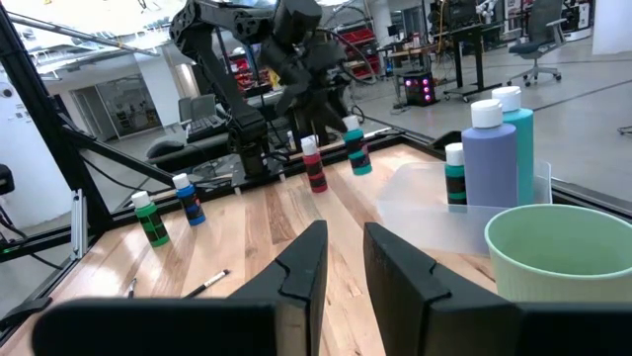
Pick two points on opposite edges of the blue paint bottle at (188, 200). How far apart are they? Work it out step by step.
Physical size: about 10.0 cm
Edges: (180, 175), (197, 223)
Size in the image = sqrt((197 - 180)^2 + (223 - 175)^2) = 51 px
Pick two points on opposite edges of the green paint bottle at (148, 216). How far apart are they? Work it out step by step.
Physical size: about 10.2 cm
Edges: (138, 193), (162, 245)
Size in the image = sqrt((162 - 138)^2 + (245 - 193)^2) = 57 px
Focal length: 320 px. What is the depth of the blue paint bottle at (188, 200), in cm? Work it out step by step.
Depth = focal length * physical size / size in the image = 320 * 10.0 / 51 = 62.7 cm
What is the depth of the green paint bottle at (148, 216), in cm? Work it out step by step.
Depth = focal length * physical size / size in the image = 320 * 10.2 / 57 = 57.3 cm
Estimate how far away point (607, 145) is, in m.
2.430
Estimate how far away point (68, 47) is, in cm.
401.4
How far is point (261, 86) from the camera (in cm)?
139.7
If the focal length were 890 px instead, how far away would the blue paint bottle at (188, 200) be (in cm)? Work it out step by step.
Depth = focal length * physical size / size in the image = 890 * 10.0 / 51 = 174.5 cm
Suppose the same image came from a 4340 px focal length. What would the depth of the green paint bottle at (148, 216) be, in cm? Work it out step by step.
Depth = focal length * physical size / size in the image = 4340 * 10.2 / 57 = 776.6 cm
